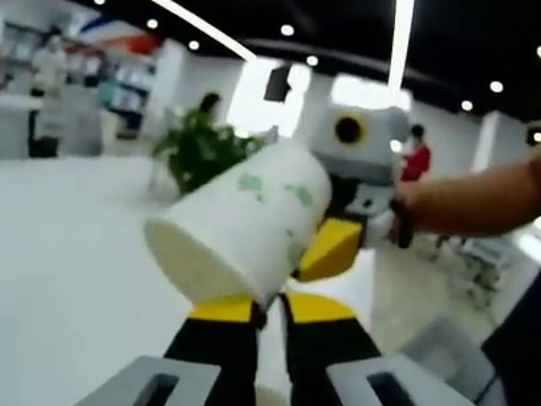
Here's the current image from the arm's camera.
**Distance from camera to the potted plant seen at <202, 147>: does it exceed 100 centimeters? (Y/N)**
N

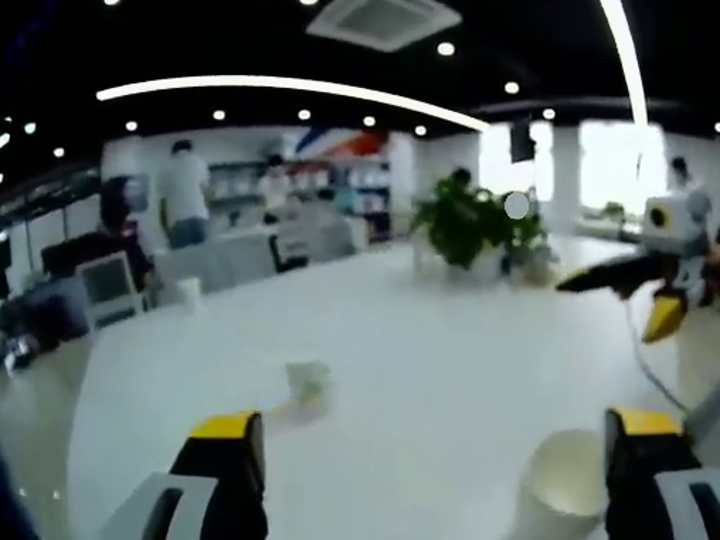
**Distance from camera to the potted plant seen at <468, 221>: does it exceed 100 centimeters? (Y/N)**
N

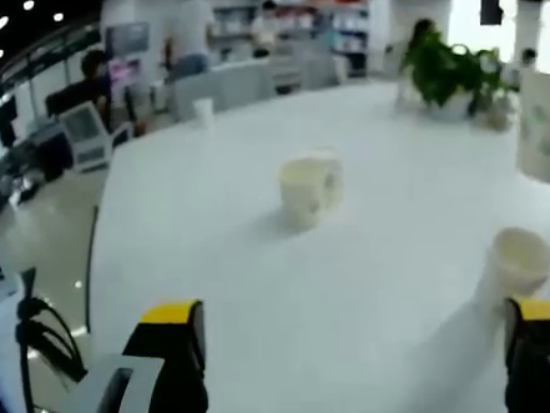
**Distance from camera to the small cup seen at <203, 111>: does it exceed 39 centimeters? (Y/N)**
Y

